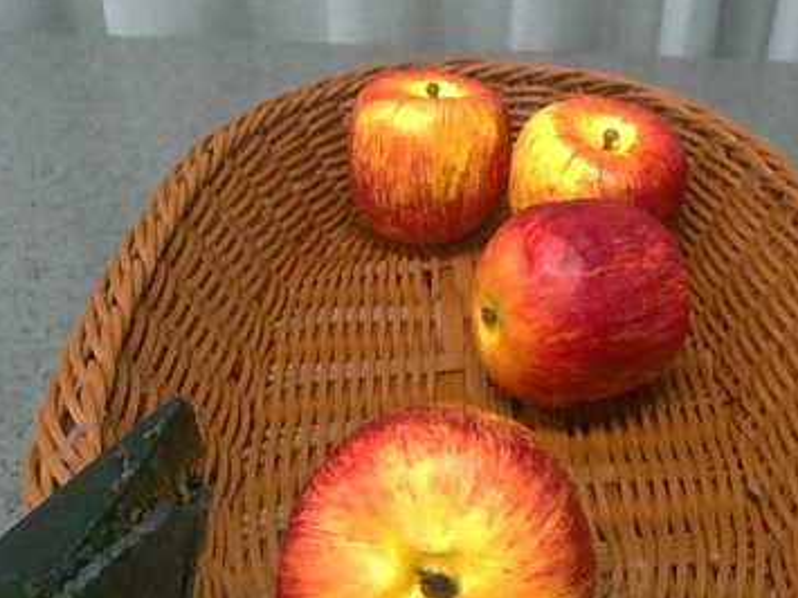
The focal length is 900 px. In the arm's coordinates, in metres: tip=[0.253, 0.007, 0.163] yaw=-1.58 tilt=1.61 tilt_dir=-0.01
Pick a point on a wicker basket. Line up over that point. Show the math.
Wicker basket: at (787, 590)
Spot straight below the gripper: below the picture
Error right in the picture ≈ 0.078 m
Error up in the picture ≈ 0.085 m
Picture right, in the arm's axes = (cos(yaw), sin(yaw)) = (cos(-1.58), sin(-1.58)) = (-0.009, -1.000)
Picture up, in the arm's axes = (-sin(yaw), cos(yaw)) = (1.000, -0.009)
Move = error right · picture right + error up · picture up = 0.078 · (-0.009, -1.000) + 0.085 · (1.000, -0.009) = (0.084, -0.079) m
Goal = tip + move = (0.253, 0.007) + (0.084, -0.079) = (0.337, -0.072) m
Length of the move = √(0.084² + (-0.079)²) = 0.115 m
Lined up before the move (within 0.02 m)? 0.115 ≥ 0.02, so no
